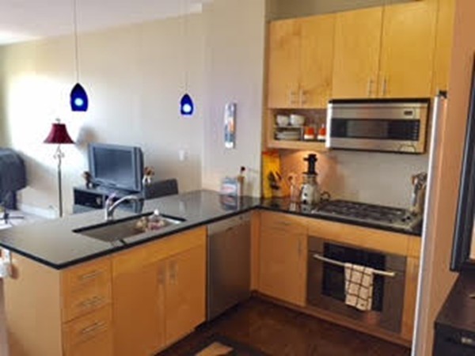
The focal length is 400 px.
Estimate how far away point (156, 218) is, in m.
2.936
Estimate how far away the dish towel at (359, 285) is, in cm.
292.6
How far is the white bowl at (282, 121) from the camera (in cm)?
363.7
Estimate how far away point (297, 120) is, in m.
3.582
